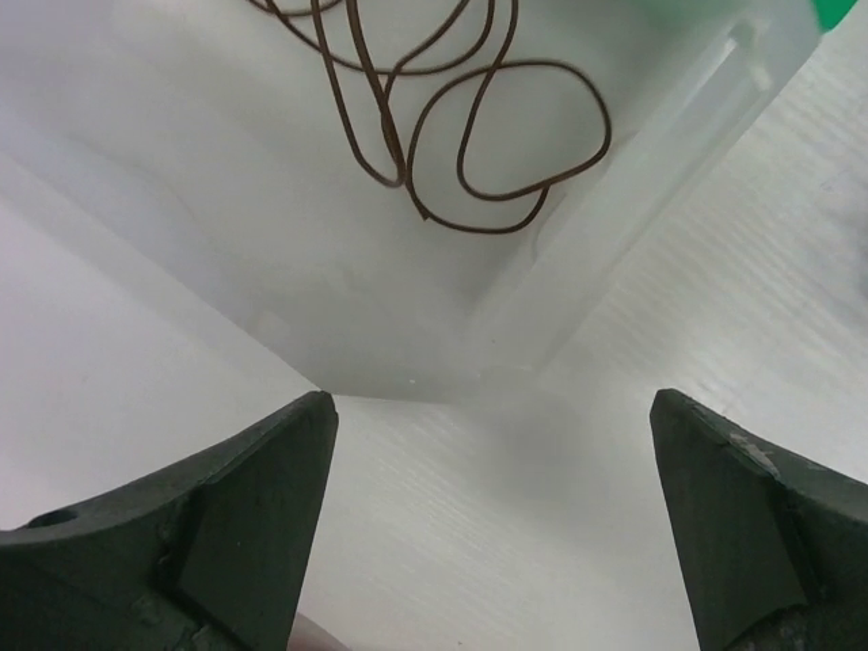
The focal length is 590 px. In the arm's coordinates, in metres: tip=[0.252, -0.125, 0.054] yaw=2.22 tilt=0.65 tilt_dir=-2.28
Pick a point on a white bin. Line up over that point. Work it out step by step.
White bin: pixel (153, 101)
Spot straight below the gripper: (515, 349)
Offset right in the image ≈ -0.113 m
Offset up in the image ≈ 0.079 m
Image right, in the arm's axes = (cos(yaw), sin(yaw)) = (cos(2.22), sin(2.22)) = (-0.605, 0.797)
Image up, in the arm's axes = (-sin(yaw), cos(yaw)) = (-0.797, -0.605)
Move = offset right * image right + offset up * image up = -0.113 * (-0.605, 0.797) + 0.079 * (-0.797, -0.605) = (0.005, -0.138) m
Target = tip + move = (0.252, -0.125) + (0.005, -0.138) = (0.257, -0.263) m
Length of the move = sqrt(0.005^2 + (-0.138)^2) = 0.138 m
Lined up to begin with (within 0.02 m)? 0.138 >= 0.02, so no
